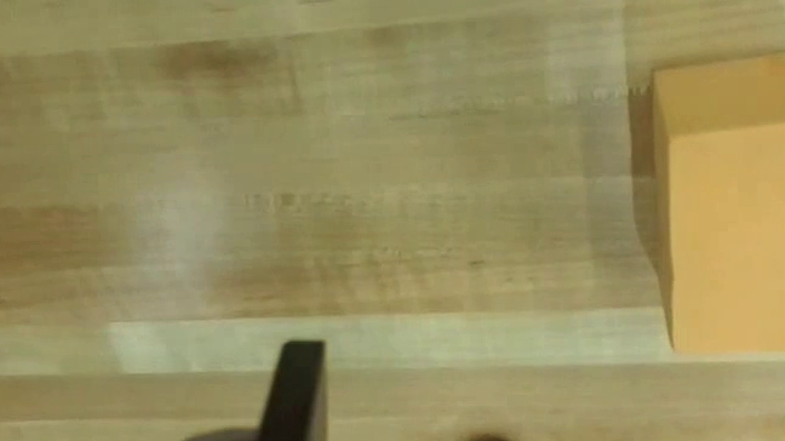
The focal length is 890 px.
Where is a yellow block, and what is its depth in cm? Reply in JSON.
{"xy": [739, 108], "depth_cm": 21.7}
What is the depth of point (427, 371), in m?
0.32
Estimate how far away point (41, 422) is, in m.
0.36
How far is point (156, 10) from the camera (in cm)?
24.6
